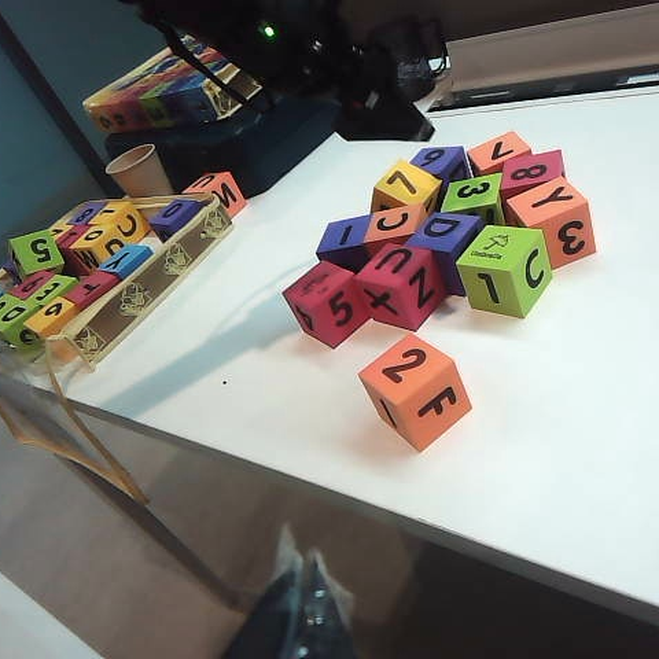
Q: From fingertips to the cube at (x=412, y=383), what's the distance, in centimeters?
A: Around 32.1cm.
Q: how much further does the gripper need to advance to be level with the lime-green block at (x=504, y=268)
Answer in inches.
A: Around 14.3in.
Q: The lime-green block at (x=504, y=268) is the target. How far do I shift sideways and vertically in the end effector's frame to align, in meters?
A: Right by 0.109m, then down by 0.126m.
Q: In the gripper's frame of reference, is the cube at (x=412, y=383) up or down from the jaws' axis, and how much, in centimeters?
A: Down by 16.6cm.
